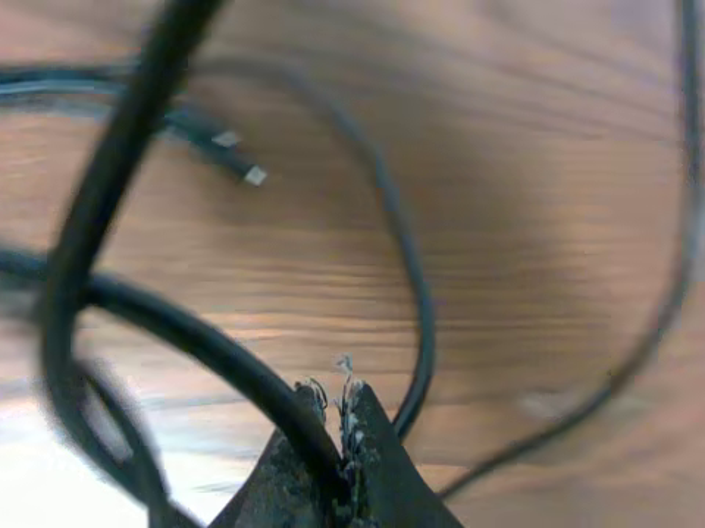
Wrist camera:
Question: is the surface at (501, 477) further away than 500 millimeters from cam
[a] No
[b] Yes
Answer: a

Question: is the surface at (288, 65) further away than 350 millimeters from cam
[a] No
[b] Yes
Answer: a

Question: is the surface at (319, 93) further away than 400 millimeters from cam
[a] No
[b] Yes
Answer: a

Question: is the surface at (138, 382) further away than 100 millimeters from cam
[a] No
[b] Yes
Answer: b

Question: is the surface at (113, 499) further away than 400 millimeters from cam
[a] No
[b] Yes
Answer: a

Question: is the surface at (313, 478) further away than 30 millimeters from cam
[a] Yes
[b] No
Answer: a

